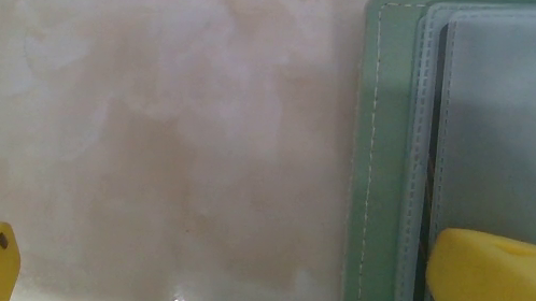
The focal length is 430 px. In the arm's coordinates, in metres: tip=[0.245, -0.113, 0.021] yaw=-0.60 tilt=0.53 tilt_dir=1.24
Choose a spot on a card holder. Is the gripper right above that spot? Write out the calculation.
Card holder: at (392, 175)
Spot straight below the gripper: (235, 229)
Error right in the image: about 0.038 m
Error up in the image: about 0.015 m
Image right, in the arm's axes = (cos(yaw), sin(yaw)) = (cos(-0.60), sin(-0.60)) = (0.825, -0.565)
Image up, in the arm's axes = (-sin(yaw), cos(yaw)) = (0.565, 0.825)
Move = error right * image right + error up * image up = 0.038 * (0.825, -0.565) + 0.015 * (0.565, 0.825) = (0.040, -0.009) m
New position = tip + move = (0.245, -0.113) + (0.040, -0.009) = (0.285, -0.122) m
Length of the move = sqrt(0.040^2 + (-0.009)^2) = 0.041 m
Lined up (within 0.02 m)? 0.041 >= 0.02, so no
